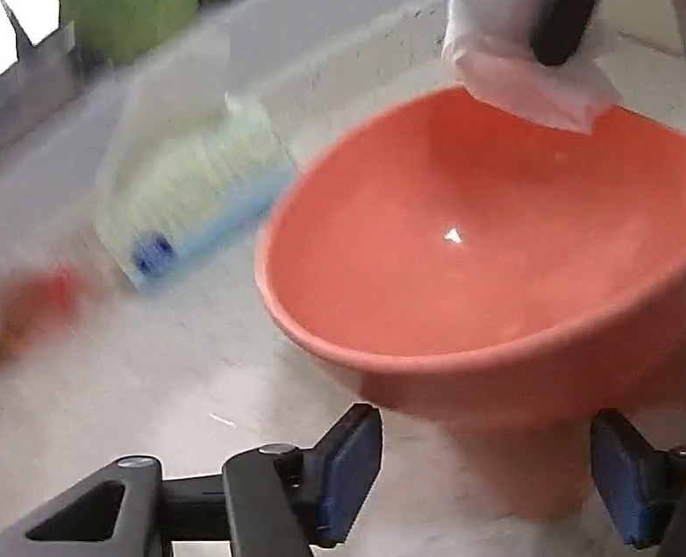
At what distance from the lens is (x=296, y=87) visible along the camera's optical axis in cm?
45.7

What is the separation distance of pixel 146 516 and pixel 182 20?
1.488 feet

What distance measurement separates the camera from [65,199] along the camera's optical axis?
1.545 feet

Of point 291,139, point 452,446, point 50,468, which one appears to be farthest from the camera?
point 291,139

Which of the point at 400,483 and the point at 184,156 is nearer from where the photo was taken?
the point at 400,483

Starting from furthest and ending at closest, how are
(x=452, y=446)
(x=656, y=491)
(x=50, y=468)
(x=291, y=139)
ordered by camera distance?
(x=291, y=139) > (x=50, y=468) > (x=452, y=446) > (x=656, y=491)

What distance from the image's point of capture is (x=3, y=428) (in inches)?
15.02

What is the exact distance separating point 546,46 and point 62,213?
40.9 cm

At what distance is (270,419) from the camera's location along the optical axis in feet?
0.844

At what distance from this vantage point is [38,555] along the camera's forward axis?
2.68 inches

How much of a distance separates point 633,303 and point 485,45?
0.321 ft

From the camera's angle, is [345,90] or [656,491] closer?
[656,491]

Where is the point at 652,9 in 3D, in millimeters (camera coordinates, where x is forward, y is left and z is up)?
(304, -163, 149)

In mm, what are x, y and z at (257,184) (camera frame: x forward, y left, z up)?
(384, 52, 55)

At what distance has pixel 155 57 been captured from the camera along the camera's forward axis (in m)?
0.452

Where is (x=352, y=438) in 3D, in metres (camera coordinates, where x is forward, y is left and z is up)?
(0.117, -0.001, -0.029)

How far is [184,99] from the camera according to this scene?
0.377 m

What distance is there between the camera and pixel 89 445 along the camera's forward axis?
1.035 feet

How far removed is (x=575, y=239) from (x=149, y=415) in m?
0.216

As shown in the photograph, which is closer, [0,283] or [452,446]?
[452,446]

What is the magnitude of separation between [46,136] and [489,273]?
1.234ft

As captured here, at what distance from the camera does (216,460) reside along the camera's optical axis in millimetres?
257

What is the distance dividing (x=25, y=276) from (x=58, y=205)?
60 mm
